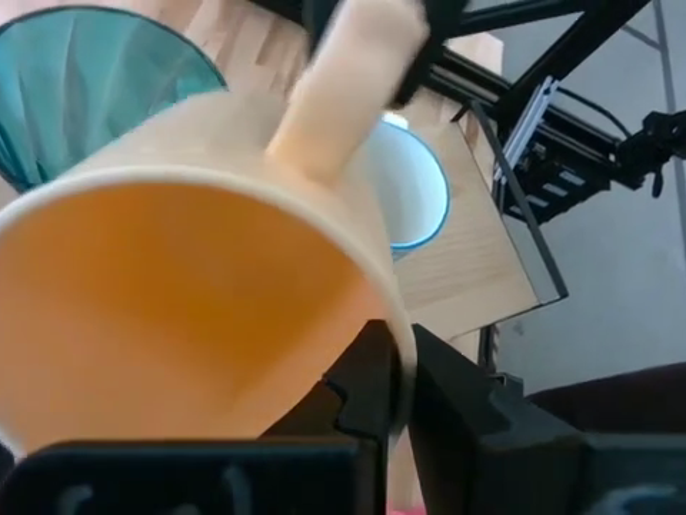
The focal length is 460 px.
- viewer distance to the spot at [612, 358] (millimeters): 1811
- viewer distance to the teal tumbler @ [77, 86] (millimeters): 186
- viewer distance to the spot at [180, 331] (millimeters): 147
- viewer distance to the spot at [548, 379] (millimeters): 1654
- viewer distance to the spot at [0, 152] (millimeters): 172
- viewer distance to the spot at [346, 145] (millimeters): 98
